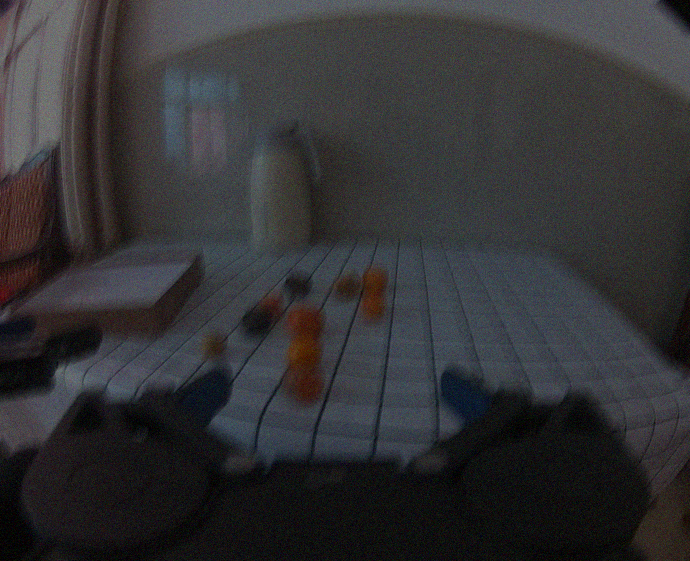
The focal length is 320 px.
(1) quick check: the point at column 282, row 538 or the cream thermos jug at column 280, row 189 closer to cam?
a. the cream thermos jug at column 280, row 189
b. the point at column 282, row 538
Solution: b
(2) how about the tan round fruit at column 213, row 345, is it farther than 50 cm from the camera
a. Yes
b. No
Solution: b
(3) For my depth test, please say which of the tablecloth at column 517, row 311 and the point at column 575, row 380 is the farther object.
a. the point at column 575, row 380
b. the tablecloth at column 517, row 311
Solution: b
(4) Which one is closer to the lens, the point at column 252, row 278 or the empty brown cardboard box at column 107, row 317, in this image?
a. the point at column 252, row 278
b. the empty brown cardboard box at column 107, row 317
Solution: b
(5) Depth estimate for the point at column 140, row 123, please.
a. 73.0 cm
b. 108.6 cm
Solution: a
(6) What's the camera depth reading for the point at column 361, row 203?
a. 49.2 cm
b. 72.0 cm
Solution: b
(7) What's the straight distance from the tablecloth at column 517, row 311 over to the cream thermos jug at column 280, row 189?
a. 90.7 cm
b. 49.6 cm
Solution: b
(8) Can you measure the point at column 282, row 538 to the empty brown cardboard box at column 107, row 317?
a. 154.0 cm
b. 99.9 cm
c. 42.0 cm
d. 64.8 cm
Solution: c
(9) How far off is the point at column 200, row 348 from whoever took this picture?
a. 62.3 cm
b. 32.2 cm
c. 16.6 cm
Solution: b
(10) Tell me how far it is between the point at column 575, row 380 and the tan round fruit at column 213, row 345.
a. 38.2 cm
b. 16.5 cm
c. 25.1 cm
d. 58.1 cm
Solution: a
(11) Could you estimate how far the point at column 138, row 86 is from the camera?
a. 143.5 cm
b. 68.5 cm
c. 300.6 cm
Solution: b
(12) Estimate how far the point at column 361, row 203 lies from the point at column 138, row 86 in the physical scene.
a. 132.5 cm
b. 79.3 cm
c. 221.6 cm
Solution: b
